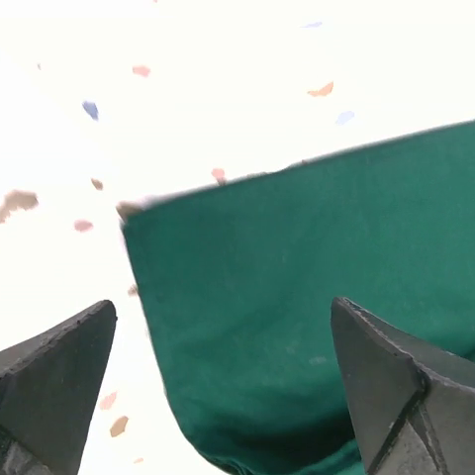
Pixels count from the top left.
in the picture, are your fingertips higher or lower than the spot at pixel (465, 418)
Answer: Higher.
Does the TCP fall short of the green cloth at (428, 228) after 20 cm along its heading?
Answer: No.
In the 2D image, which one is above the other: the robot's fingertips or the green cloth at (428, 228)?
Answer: The green cloth at (428, 228).
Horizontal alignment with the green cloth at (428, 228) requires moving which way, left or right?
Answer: right
